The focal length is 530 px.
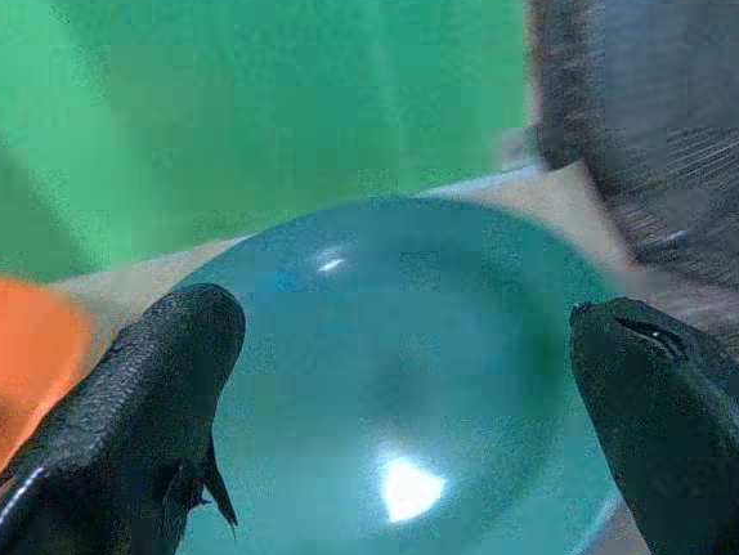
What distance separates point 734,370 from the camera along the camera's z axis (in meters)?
0.07

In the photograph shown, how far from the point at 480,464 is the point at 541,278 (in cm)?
8.2

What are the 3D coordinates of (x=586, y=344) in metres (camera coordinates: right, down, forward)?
(0.039, 0.012, 0.095)

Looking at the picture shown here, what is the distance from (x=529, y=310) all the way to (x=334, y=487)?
0.333ft

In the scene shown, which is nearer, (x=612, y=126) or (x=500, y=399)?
(x=500, y=399)

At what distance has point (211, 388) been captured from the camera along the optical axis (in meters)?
0.09

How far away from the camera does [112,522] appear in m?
0.06

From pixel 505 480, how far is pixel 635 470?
3.71 inches

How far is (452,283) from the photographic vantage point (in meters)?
0.23

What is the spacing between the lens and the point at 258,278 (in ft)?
0.85

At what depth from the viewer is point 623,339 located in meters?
0.08

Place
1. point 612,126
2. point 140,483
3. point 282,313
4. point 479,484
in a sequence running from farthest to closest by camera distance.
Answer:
1. point 612,126
2. point 282,313
3. point 479,484
4. point 140,483

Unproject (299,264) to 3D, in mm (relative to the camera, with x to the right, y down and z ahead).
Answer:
(-35, -6, 259)

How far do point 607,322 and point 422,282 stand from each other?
0.15 m

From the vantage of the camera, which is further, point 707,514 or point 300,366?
point 300,366

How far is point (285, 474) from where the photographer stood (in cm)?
19.4

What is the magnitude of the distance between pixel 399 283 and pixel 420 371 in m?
0.05

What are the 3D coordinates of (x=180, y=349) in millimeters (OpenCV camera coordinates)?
(-27, 10, 76)

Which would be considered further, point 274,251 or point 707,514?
point 274,251

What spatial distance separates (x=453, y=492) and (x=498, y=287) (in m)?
0.09

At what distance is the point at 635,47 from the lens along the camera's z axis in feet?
1.32

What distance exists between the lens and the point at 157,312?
0.08 metres

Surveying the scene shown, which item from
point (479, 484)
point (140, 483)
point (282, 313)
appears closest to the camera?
point (140, 483)
